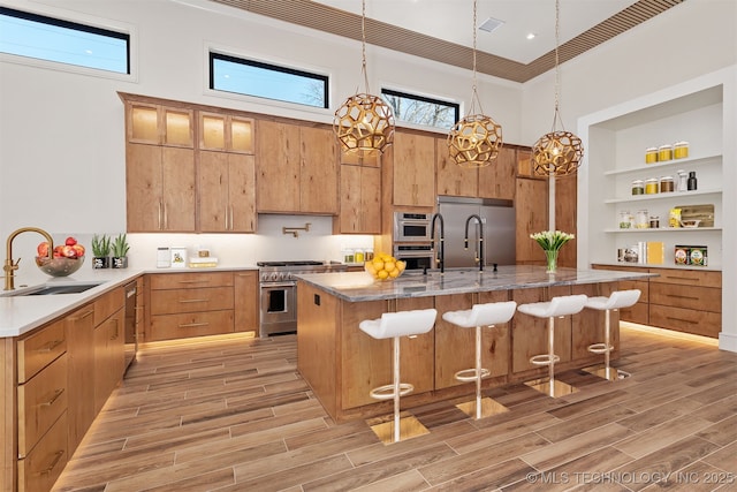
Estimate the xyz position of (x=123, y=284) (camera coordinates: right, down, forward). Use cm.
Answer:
(-206, 32, 309)

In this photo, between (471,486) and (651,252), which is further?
(651,252)

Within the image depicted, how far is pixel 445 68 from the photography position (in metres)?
6.36

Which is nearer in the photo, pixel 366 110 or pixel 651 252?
pixel 366 110

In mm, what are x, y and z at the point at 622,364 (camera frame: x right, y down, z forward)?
(2452, 1145, 3545)

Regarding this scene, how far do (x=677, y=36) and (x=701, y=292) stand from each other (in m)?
3.22

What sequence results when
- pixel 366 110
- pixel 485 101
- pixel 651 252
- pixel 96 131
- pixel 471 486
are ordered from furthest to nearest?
pixel 485 101
pixel 651 252
pixel 96 131
pixel 366 110
pixel 471 486

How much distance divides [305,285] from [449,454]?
1.61m

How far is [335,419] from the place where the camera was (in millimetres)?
2414

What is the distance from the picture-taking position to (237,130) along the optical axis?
15.5 feet

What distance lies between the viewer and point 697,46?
14.6 feet

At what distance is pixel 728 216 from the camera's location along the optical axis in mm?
4016

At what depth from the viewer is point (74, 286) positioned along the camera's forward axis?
8.77ft

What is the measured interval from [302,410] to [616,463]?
190cm

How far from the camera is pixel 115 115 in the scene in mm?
4340

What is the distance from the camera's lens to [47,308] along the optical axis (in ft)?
5.65

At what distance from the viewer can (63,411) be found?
70.2 inches

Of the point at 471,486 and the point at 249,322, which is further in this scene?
the point at 249,322

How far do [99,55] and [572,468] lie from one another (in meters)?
5.98

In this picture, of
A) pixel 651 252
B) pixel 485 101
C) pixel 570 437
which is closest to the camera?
pixel 570 437

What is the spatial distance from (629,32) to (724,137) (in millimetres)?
2183

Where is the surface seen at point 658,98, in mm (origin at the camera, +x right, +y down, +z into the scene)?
(3680, -1873, 4664)

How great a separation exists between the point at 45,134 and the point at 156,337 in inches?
101
